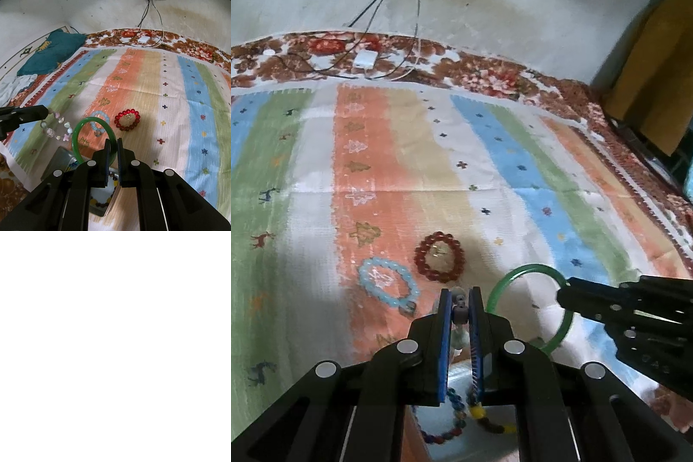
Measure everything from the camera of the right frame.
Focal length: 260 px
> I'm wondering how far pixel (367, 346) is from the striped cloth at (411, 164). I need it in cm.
roughly 30.9cm
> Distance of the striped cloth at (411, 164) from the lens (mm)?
roughly 438mm
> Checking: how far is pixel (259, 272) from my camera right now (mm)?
roughly 230mm
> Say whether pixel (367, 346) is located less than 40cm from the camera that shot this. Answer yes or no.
yes
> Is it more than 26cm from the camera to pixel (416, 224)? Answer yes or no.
yes
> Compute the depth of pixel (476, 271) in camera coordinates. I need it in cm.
roughly 34.0cm
